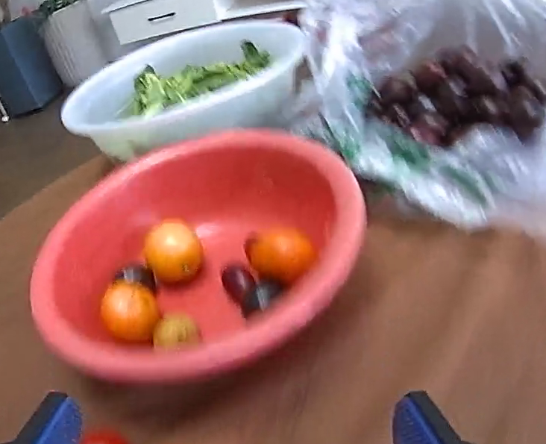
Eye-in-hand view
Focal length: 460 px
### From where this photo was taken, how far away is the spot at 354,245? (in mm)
214 mm.

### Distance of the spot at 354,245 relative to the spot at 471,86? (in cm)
18.9 cm.

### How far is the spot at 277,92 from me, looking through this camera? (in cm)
36.5 cm.

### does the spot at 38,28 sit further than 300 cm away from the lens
No.

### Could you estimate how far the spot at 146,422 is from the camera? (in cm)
22.1 cm.

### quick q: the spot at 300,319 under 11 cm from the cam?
No.

